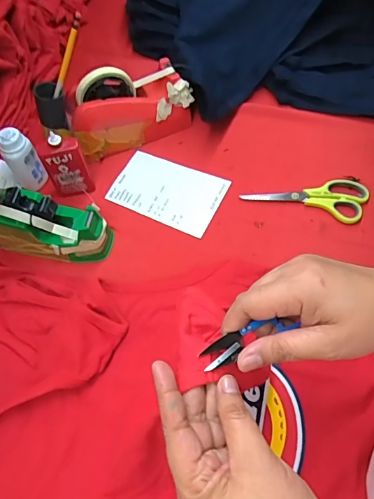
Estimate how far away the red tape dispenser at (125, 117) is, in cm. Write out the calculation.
Edges: (72, 128), (191, 90)
Real span parallel to the image plane ≈ 19.4 cm
Span in the image = √((191 - 72)² + (128 - 90)²) = 125 px
Focal length ≈ 410 px
Distance from the camera = focal length × real span / span in the image = 410 × 19.4 / 125 = 63.6 cm
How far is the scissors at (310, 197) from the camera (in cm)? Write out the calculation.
Edges: (240, 195), (359, 222)
Real span parallel to the image plane ≈ 18.6 cm
Span in the image = √((359 - 240)² + (222 - 195)²) = 122 px
Distance from the camera = focal length × real span / span in the image = 410 × 18.6 / 122 = 62.5 cm
